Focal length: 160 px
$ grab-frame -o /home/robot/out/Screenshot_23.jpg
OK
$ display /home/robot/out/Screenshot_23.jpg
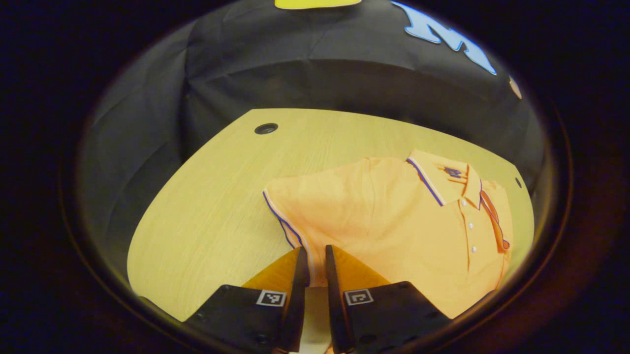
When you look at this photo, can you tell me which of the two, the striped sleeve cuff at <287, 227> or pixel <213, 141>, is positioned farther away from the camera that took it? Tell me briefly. Pixel <213, 141>.
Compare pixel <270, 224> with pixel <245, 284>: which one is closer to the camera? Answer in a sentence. It looks like pixel <245, 284> is nearer.
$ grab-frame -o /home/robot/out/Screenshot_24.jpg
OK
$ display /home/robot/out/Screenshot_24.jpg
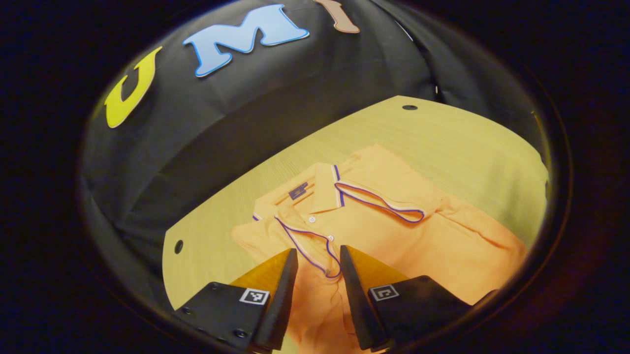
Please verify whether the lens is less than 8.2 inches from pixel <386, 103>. no
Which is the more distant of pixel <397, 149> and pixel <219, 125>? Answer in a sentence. Pixel <219, 125> is more distant.
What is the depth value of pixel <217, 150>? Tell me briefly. Approximately 15.7 inches.
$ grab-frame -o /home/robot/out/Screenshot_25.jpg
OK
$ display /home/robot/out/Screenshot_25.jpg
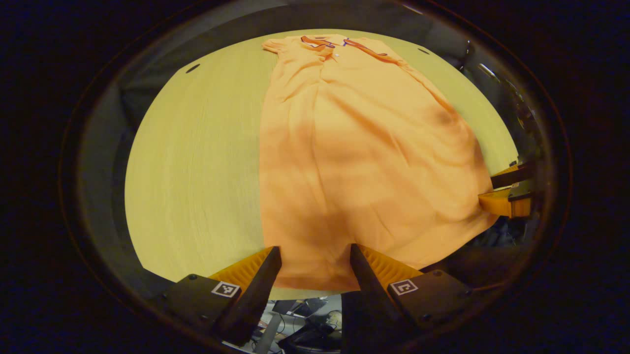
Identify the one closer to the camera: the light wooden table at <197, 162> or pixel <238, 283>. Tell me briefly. pixel <238, 283>
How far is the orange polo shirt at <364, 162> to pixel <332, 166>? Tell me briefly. Looks like 1.3 inches.
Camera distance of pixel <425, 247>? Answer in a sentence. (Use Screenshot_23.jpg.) I'd say 5.5 inches.
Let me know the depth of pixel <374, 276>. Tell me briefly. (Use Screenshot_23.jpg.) 3.4 inches from the camera.
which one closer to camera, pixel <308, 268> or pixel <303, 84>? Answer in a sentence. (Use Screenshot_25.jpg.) Pretty sure it's pixel <308, 268>.
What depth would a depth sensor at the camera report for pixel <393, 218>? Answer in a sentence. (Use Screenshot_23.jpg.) The depth is 6.6 inches.
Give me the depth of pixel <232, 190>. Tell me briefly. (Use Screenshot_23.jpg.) About 8.0 inches from the camera.
